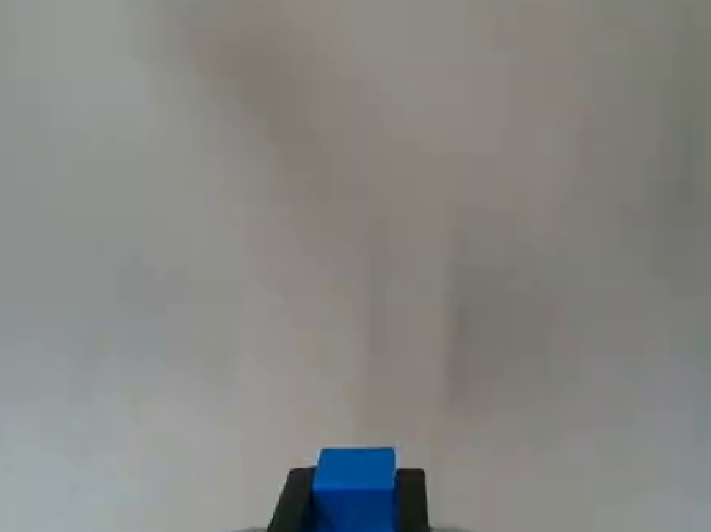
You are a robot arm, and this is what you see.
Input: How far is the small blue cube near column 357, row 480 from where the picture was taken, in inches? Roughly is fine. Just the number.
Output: 5
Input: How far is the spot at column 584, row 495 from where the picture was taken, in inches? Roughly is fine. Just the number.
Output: 9
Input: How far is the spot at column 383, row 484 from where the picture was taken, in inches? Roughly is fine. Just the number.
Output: 5
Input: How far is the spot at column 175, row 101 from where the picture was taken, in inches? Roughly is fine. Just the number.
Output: 10
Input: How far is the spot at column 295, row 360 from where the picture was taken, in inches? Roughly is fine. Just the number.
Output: 9
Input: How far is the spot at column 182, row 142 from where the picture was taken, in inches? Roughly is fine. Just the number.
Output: 10
